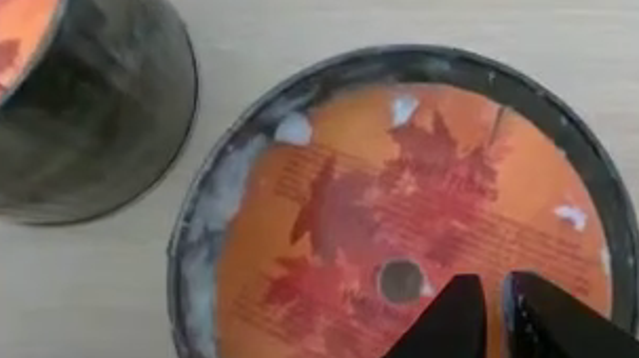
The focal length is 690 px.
<question>Can you tell how far point 521,268 is from the camera?</question>
<answer>~109 millimetres</answer>
<question>Can you tell how far point 391,316 is from the camera?</question>
<answer>~112 millimetres</answer>
<question>Can you tell how far point 146,182 is from the camera?</question>
<answer>~192 millimetres</answer>
<question>Can you tell how far point 460,285 is from the camera?</question>
<answer>~98 millimetres</answer>
<question>Can you tell how far point 22,135 is from the camera?</question>
<answer>~123 millimetres</answer>
<question>Can you tell how far point 47,188 is from the camera?</question>
<answer>~150 millimetres</answer>
